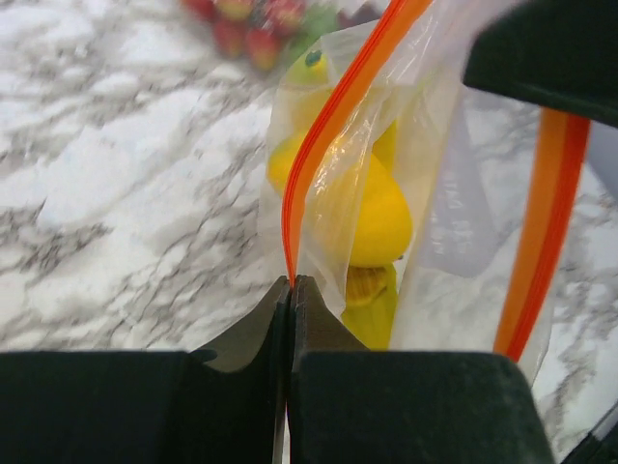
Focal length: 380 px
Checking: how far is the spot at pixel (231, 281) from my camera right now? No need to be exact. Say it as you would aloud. Three hundred twenty-five millimetres
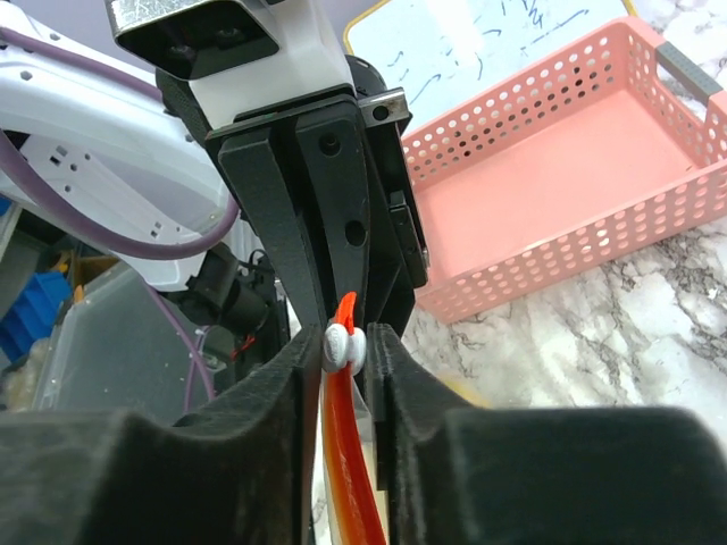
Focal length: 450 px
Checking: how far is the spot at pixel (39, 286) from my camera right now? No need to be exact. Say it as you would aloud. Two thousand one hundred seventy-three millimetres
